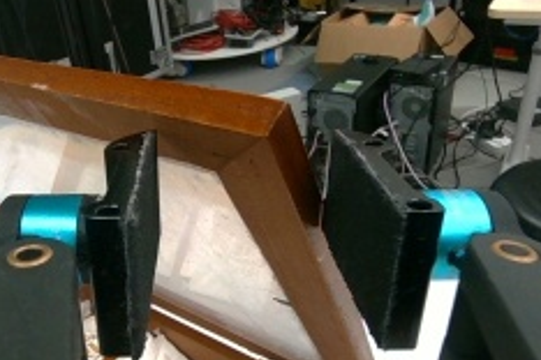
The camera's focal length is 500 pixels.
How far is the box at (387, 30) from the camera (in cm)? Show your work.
True size ≈ 65.2 cm
Endpoints: (320, 36), (466, 25)
Size in the image = sqrt((466 - 320)^2 + (36 - 25)^2) = 146 px
Distance from the camera = focal length * true size / size in the image = 500 * 65.2 / 146 = 223.3 cm
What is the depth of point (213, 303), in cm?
22.5
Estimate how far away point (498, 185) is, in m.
0.854
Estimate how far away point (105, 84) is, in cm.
13.4
